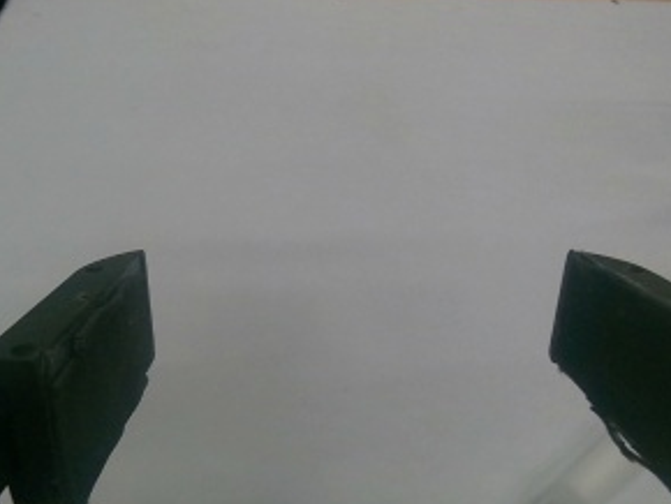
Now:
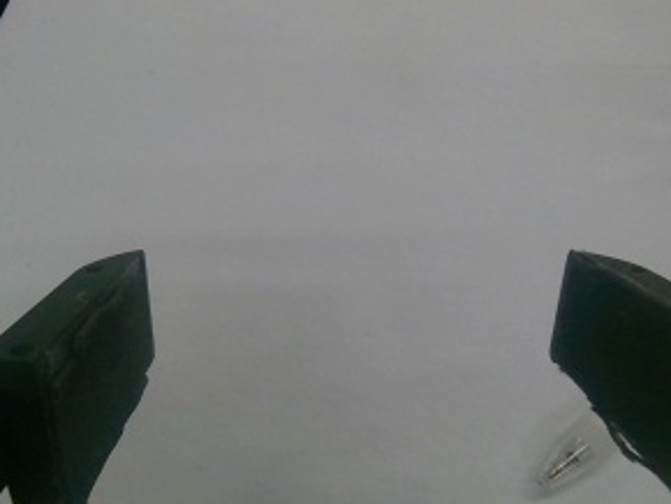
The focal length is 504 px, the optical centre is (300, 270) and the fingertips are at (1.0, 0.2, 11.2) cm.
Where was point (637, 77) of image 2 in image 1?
[620, 113]
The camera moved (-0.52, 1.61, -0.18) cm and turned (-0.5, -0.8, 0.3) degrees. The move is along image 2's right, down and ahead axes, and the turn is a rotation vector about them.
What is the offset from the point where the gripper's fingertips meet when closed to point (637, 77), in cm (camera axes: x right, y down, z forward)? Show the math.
In image 1: (620, 113)
Lens distortion: small
With the camera's turn undone = (620, 113) rotated by (0.5, 0.8, -0.3) degrees = (630, 105)
Parallax in y = 105 - 77 = 28 px
Pixels from centre = 105 - 270 = -165 px
Depth = (focal length × move down - pixels from centre × move ahead) / parallax = (504 × 1.61 - (-165) × (-0.18)) / 28 = (811.44 - 29.7) / 28 = 781.74 / 28 = 27.9 cm
Right of the camera ≈ 18.8 cm
Down from the camera ≈ -10.9 cm
Offset = (right, down, depth) - fingertips = (18.8, -10.9, 27.9) - (1.0, 0.2, 11.2) = (17.8, -11.1, 16.7) cm
Between the fingers? no
